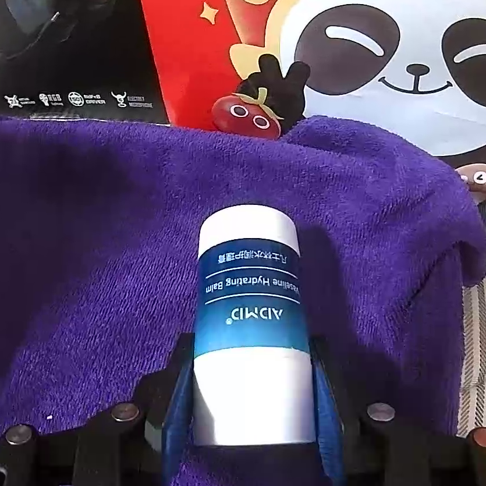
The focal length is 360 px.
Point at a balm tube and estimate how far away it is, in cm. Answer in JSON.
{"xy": [252, 371], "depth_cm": 9.0}
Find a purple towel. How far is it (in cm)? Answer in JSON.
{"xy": [68, 295], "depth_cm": 13.9}
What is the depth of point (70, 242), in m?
0.15
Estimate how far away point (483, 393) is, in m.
0.12
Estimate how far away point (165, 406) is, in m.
0.08
